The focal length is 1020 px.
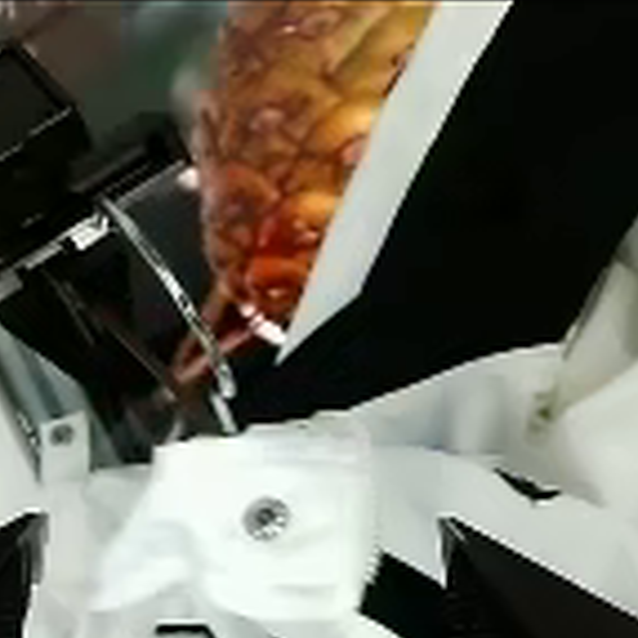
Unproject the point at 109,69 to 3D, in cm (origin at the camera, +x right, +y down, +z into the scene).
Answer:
(-12.9, -15.3, 64.1)

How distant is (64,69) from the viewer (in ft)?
2.13

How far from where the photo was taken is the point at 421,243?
20.55 inches

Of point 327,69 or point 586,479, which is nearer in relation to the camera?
point 586,479

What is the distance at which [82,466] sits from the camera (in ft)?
1.82

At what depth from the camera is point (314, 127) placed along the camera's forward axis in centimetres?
58.8

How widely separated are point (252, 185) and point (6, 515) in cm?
23.2

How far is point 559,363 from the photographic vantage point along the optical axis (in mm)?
454

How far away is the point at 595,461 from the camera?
401 mm

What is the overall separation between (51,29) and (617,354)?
417mm

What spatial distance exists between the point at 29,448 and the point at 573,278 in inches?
12.15

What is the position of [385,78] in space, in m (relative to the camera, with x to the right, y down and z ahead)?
(0.036, -0.131, 0.582)

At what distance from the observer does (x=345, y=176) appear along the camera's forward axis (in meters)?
0.57

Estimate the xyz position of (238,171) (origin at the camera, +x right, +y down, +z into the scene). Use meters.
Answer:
(-0.046, -0.083, 0.588)

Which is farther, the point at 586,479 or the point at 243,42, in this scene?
the point at 243,42

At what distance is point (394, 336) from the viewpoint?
499 millimetres

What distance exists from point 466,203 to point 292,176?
0.10 meters

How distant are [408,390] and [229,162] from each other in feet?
0.62

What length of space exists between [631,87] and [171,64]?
26.8cm

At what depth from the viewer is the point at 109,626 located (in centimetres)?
50.9
